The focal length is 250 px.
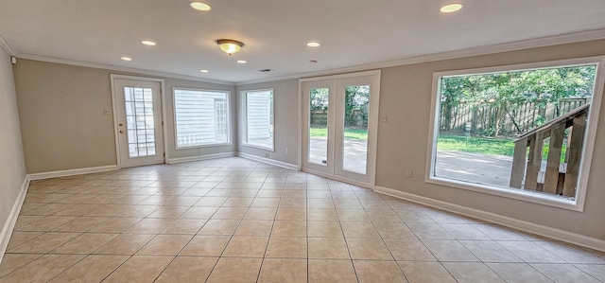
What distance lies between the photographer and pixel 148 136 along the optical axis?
5758 mm

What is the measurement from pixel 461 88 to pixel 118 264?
173 inches

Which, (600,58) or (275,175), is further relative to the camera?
(275,175)

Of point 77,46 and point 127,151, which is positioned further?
point 127,151

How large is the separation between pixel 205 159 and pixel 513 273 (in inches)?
255

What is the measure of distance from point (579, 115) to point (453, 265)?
2.20 metres

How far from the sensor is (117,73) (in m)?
5.10

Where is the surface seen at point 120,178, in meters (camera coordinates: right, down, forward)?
(-3.45, 0.70, 4.66)

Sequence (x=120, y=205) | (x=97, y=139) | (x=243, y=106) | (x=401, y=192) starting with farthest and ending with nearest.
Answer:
(x=243, y=106), (x=97, y=139), (x=401, y=192), (x=120, y=205)

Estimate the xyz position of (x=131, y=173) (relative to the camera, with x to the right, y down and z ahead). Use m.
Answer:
(-3.48, 0.66, 5.02)

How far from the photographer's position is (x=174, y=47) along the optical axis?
3.36 meters

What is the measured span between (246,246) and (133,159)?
456cm

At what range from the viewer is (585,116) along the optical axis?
2605 mm

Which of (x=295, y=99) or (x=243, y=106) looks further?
(x=243, y=106)

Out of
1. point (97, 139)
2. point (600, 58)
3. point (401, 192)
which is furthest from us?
point (97, 139)

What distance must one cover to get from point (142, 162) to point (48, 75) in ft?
7.44

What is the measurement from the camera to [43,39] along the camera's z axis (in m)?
3.08

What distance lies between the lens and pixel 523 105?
9.88 feet

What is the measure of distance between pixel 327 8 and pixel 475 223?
3067 mm

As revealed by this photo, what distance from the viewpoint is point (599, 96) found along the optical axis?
246cm

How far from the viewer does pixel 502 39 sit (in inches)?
106

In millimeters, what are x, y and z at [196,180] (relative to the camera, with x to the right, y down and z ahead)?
(-2032, 740, 4695)

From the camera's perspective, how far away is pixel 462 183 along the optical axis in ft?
11.1
